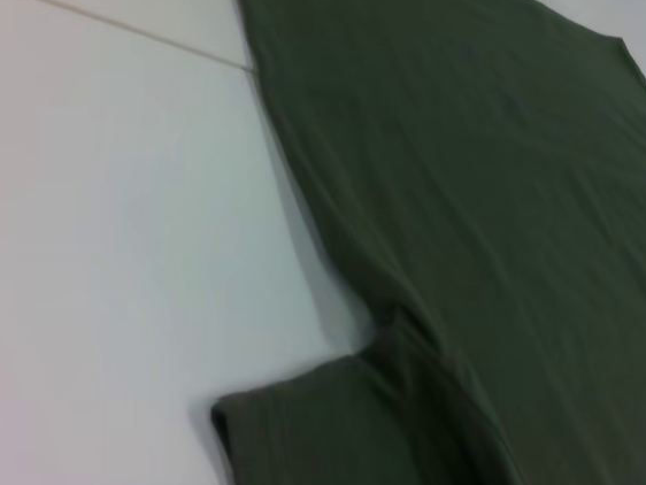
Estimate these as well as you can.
Q: Hey, which is nearer the camera, point (566, 390) or the sleeve at (312, 429)? Answer in JSON.
A: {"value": "sleeve at (312, 429)"}
Q: What depth does the camera see point (470, 224) at? Answer in m. Answer in JSON.
A: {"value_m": 0.367}
Q: I'd like the distance from the camera to point (517, 331). Answer in m. Answer in JSON.
A: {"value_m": 0.327}
Q: point (514, 209) or point (63, 155) nearer to camera
Answer in JSON.
A: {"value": "point (63, 155)"}
Q: distance camera point (501, 213)
Answer in m. Answer in JSON.
A: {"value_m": 0.393}
